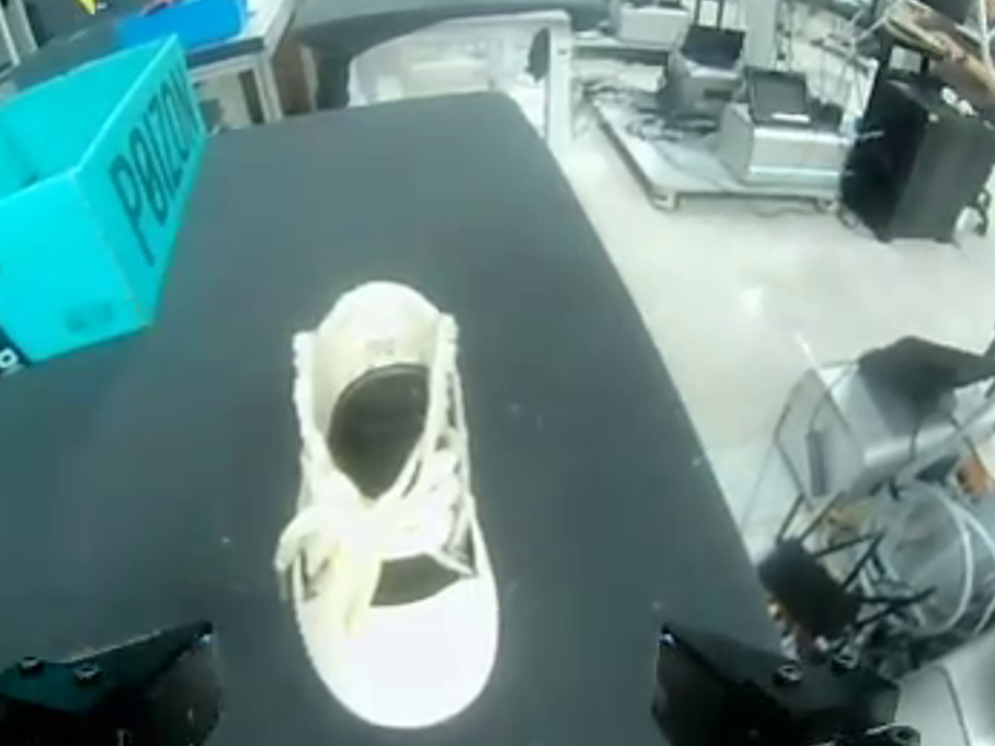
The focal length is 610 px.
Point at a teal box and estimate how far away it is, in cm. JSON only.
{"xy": [24, 253], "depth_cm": 37.3}
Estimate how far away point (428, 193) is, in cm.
55.0
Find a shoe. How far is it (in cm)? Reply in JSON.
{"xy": [379, 555], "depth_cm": 25.1}
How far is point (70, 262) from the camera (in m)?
0.393
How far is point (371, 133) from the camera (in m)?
0.650
